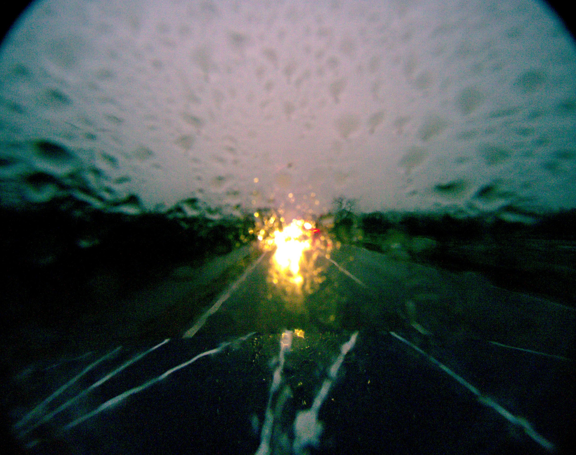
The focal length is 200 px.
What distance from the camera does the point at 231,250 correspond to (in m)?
17.9

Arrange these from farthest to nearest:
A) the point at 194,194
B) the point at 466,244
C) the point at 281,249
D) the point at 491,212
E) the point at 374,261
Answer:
the point at 194,194
the point at 491,212
the point at 281,249
the point at 466,244
the point at 374,261

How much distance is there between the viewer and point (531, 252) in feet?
63.6

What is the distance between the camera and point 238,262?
37.2ft

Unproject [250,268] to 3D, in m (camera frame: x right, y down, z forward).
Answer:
(-1.61, 1.62, 8.37)

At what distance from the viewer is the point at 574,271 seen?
36.7 feet

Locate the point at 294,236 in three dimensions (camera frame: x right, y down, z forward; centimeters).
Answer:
(63, 91, 2553)

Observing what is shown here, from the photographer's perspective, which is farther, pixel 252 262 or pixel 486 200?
pixel 486 200

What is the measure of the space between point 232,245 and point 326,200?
20.1 m

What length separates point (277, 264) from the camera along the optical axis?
942cm

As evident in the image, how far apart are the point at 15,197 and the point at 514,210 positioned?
69.6 metres

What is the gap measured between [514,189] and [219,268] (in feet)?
166

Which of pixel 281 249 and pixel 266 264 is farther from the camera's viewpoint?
pixel 281 249

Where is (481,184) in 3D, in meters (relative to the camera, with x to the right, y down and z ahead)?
(38.07, -8.98, 40.11)

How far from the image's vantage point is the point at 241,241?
24266 mm

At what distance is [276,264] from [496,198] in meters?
46.7

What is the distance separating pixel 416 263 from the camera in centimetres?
1011

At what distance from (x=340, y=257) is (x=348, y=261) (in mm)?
1242

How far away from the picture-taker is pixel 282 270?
786cm

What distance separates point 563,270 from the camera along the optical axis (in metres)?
11.5

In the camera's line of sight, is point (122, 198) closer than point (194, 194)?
Yes

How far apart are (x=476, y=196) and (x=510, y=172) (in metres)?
51.4

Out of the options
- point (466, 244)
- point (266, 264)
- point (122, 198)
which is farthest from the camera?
point (122, 198)
